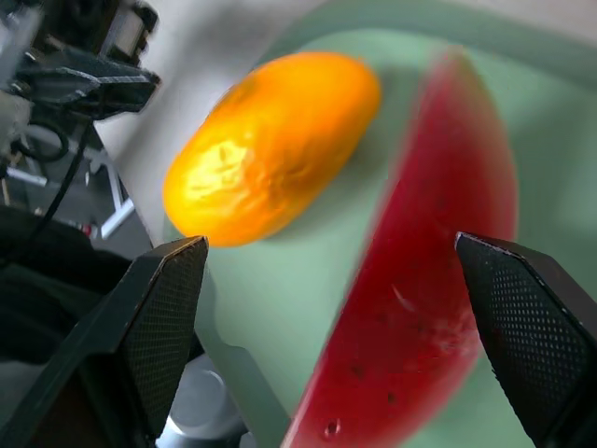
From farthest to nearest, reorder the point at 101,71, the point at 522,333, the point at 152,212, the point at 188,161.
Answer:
the point at 152,212
the point at 188,161
the point at 101,71
the point at 522,333

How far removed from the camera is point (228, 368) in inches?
7.16

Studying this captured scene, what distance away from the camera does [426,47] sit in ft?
0.538

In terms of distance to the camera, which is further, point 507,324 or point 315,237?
point 315,237

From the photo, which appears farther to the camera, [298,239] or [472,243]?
[298,239]

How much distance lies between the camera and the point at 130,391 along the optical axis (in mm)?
60

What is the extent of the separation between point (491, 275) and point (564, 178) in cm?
6.9

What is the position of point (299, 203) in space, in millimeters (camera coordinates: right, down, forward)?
(3, -8, 158)

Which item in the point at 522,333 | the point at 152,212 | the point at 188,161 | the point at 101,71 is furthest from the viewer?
the point at 152,212

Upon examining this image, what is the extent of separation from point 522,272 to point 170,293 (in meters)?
0.070

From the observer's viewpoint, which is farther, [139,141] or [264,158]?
[139,141]

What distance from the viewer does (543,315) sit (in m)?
0.066

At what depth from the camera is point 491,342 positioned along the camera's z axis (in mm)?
82

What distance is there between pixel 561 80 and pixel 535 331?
0.109 metres

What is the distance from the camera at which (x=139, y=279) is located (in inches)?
2.71

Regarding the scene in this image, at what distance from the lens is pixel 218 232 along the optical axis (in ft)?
0.517

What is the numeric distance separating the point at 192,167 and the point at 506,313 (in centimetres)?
12.2

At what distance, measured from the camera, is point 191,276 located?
0.295 feet

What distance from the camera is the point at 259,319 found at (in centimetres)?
18.2

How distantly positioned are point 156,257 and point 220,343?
0.418ft

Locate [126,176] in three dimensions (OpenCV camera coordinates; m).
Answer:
(-0.133, -0.037, 0.293)

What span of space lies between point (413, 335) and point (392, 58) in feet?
0.436

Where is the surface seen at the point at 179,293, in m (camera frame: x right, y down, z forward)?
(-0.025, 0.015, 0.080)
